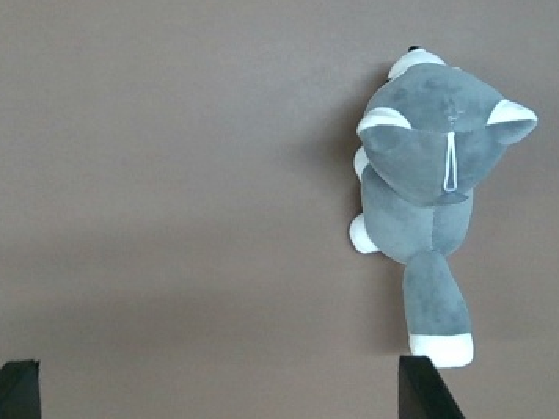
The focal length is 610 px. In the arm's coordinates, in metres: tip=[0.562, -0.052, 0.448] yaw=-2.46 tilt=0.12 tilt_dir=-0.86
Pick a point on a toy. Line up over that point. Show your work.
Toy: at (435, 131)
Going straight down, the gripper lands at: (247, 206)
Offset right in the picture ≈ 0.148 m
Offset up in the picture ≈ 0.072 m
Picture right, in the arm's axes = (cos(yaw), sin(yaw)) = (cos(-2.46), sin(-2.46)) = (-0.777, -0.630)
Picture up, in the arm's axes = (-sin(yaw), cos(yaw)) = (0.630, -0.777)
Move = offset right × picture right + offset up × picture up = 0.148 × (-0.777, -0.630) + 0.072 × (0.630, -0.777) = (-0.070, -0.149) m
Target = tip + move = (0.562, -0.052) + (-0.070, -0.149) = (0.492, -0.201) m
Distance to move = √((-0.070)² + (-0.149)²) = 0.165 m
Lined up already (within 0.02 m)? 0.165 ≥ 0.02, so no
